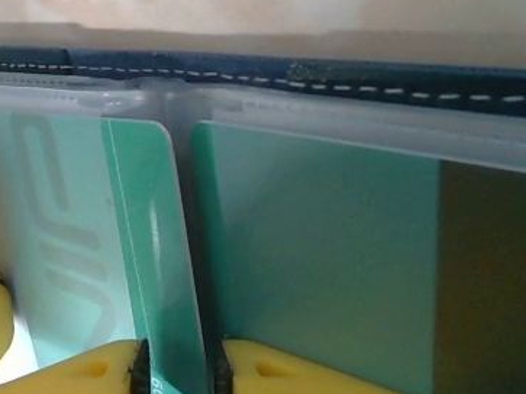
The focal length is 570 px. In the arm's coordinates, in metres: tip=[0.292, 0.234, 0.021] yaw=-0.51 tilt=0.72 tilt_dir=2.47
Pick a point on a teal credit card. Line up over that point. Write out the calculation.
Teal credit card: at (151, 235)
Going straight down, the gripper lands at: (183, 367)
Gap right in the picture ≈ -0.005 m
Gap up in the picture ≈ 0.023 m
Picture right, in the arm's axes = (cos(yaw), sin(yaw)) = (cos(-0.51), sin(-0.51)) = (0.873, -0.488)
Picture up, in the arm's axes = (-sin(yaw), cos(yaw)) = (0.488, 0.873)
Move = gap right × picture right + gap up × picture up = -0.005 × (0.873, -0.488) + 0.023 × (0.488, 0.873) = (0.007, 0.023) m
Goal = tip + move = (0.292, 0.234) + (0.007, 0.023) = (0.299, 0.257) m
Distance to move = √(0.007² + 0.023²) = 0.024 m
Lined up before moving (within 0.02 m)? 0.024 ≥ 0.02, so no
